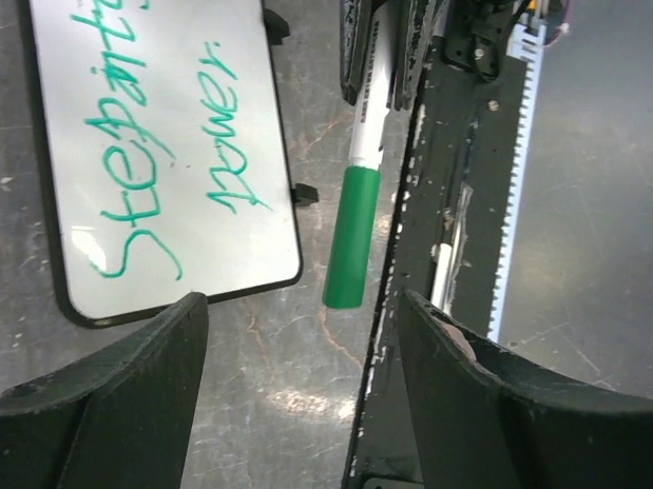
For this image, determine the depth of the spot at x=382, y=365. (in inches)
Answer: 16.9 in from the camera.
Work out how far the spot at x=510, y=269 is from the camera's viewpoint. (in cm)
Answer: About 47.4 cm.
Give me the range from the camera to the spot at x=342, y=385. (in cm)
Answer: That's 41.7 cm.
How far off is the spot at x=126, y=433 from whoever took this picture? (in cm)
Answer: The depth is 8.5 cm.
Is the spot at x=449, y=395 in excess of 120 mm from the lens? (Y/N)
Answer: N
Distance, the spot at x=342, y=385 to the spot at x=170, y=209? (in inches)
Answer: Straight line: 9.2 in.
